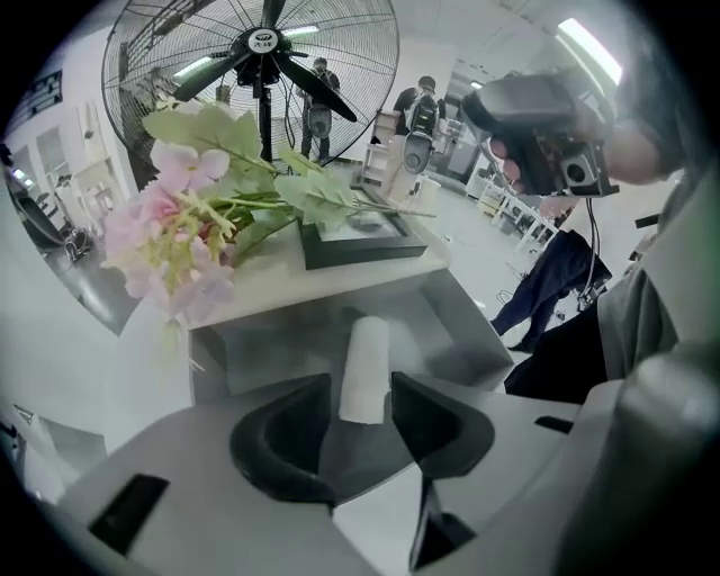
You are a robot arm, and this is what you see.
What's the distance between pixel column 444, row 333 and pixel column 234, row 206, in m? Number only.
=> 0.224
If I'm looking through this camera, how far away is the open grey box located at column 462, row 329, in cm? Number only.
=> 16.5
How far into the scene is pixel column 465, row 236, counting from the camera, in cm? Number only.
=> 188.7
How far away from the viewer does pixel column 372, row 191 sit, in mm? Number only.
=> 223
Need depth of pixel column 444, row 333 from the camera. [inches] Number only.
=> 7.1
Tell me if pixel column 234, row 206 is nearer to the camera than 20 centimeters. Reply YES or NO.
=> YES.
